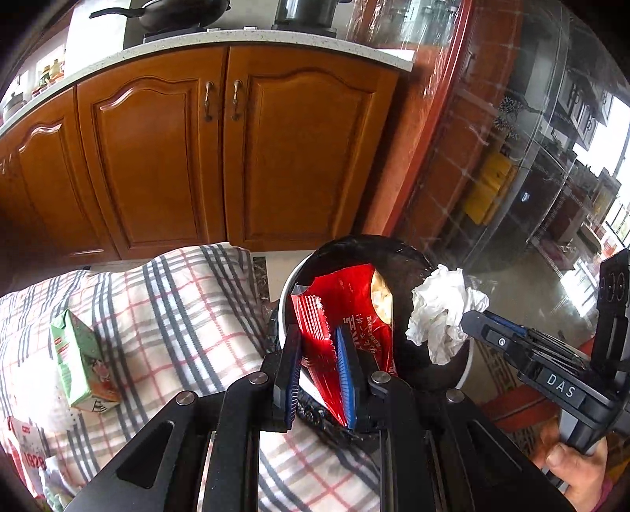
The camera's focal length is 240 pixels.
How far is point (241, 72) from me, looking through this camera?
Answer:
39.7 centimeters
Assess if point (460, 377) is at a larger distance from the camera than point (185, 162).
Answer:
No
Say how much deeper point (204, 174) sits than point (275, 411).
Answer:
50.1 centimeters
